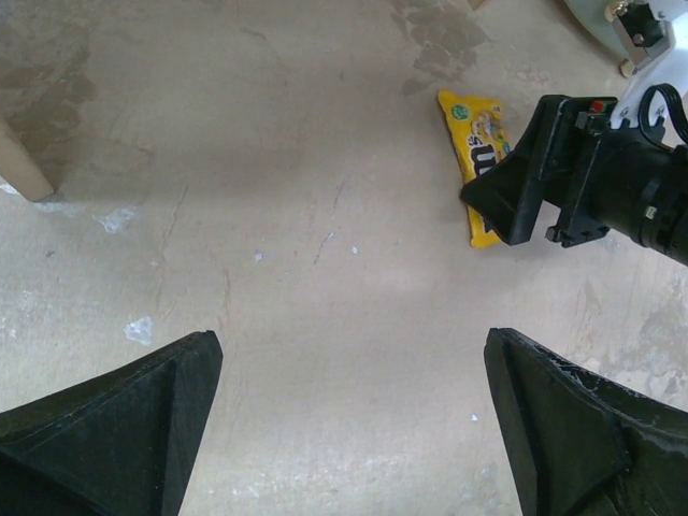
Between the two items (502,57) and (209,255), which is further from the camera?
(502,57)

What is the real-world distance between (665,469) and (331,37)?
366mm

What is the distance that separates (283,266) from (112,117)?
0.141 m

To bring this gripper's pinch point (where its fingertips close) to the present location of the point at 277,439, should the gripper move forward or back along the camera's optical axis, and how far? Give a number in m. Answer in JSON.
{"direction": "forward", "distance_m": 0.158}

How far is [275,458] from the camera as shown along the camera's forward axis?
0.998ft

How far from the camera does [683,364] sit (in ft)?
1.497

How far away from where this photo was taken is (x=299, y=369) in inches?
12.49

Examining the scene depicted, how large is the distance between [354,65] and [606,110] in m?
0.190

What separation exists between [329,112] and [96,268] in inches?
7.51

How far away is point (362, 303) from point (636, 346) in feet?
0.978

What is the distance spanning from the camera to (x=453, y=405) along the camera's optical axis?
355 mm

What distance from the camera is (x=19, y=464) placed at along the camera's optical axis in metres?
0.068

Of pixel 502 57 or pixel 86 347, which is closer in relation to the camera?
pixel 86 347

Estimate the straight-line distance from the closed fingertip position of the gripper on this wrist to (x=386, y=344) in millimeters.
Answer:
200

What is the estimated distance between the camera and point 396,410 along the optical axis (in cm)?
33.8

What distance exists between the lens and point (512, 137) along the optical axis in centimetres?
41.1

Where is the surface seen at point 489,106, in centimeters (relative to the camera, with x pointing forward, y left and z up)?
(39.9, -12.9, 13.3)

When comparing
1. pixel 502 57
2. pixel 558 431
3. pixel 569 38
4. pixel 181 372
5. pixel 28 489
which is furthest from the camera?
pixel 569 38

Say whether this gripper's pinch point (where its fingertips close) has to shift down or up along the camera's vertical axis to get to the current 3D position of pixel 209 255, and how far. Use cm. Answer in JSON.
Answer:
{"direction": "up", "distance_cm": 2.8}

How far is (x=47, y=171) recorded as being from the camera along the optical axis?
0.923 ft

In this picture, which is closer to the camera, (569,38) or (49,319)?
(49,319)

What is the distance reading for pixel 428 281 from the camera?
362mm

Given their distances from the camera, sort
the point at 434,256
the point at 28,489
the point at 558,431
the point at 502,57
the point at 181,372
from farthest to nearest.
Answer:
the point at 502,57, the point at 434,256, the point at 181,372, the point at 558,431, the point at 28,489

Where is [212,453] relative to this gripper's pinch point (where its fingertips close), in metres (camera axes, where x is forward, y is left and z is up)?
(0.143, 0.085, -0.095)

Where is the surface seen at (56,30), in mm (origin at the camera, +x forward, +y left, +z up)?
(293, 174, 138)

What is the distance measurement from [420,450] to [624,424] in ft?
0.973

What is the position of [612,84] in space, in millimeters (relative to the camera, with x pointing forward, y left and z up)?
(472, -287, 186)
